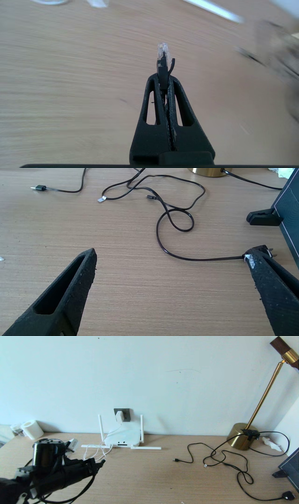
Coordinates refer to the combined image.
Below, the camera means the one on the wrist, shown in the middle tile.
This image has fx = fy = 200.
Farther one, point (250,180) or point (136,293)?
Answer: Point (250,180)
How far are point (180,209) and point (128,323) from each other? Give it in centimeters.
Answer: About 24.4 centimeters
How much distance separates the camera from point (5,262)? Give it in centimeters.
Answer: About 33.0 centimeters
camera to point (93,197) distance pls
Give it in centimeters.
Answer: About 43.5 centimeters
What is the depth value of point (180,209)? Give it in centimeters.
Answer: About 40.2 centimeters
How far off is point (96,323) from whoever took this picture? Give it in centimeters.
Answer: About 26.9 centimeters
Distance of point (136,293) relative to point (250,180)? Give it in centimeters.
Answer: About 39.6 centimeters
